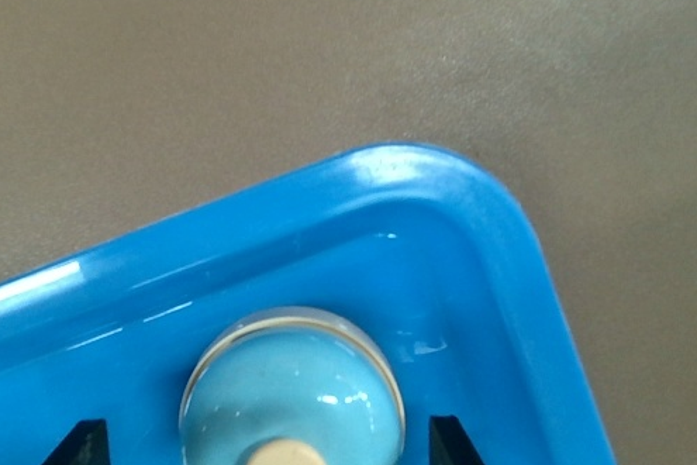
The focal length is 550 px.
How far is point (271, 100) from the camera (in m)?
0.16
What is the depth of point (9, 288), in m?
0.13
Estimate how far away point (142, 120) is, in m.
0.16
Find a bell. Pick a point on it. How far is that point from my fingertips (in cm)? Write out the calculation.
Where the fingertips would meet: at (268, 427), depth ≈ 16.4 cm
Bell: at (289, 431), depth ≈ 12.9 cm
Forward = object depth − fingertip depth = 12.9 − 16.4 = -3.5 cm
Right of the fingertips ≈ 0.7 cm
Down from the fingertips ≈ -1.2 cm
Straight-line distance = √(forward² + right² + down²) = √((-3.5)² + 0.7² + (-1.2)²) = 3.8 cm
